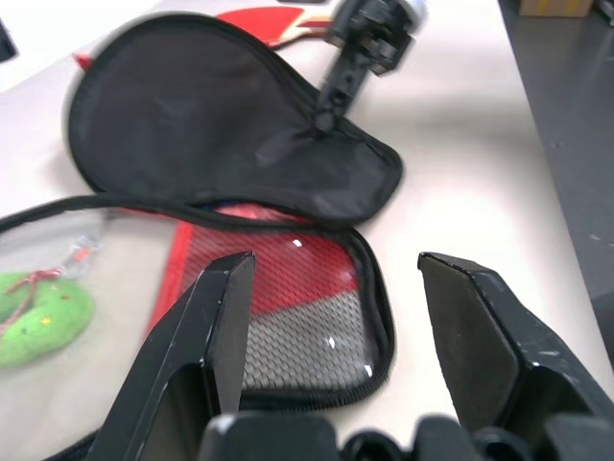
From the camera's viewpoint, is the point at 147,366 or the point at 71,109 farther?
the point at 71,109

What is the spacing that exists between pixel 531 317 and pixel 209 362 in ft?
0.188

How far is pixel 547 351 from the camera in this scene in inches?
2.45

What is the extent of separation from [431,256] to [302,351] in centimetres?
10.5

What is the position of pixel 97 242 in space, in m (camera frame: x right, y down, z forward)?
(-0.137, 0.004, 0.250)

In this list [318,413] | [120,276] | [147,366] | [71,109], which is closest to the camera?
[147,366]

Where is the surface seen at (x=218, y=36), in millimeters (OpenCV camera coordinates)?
(-74, -171, 320)

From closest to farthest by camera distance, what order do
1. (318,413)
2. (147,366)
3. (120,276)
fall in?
(147,366)
(318,413)
(120,276)

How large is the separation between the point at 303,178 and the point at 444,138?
128 millimetres

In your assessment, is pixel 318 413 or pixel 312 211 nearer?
pixel 318 413

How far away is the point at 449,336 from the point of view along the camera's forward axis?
8.6 cm

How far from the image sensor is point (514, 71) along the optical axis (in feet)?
1.258

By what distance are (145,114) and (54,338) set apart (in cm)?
18.6

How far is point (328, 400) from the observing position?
0.558ft

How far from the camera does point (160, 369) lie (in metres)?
0.061

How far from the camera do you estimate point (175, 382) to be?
0.060 meters

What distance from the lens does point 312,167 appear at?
27.4 cm

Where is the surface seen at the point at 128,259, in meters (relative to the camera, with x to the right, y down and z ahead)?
(-0.111, 0.015, 0.238)

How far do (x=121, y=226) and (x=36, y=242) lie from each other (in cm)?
5.6

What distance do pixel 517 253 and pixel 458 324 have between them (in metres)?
0.171

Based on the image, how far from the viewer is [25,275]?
9.11 inches

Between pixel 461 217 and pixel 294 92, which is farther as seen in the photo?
pixel 294 92

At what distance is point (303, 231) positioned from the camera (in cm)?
23.7
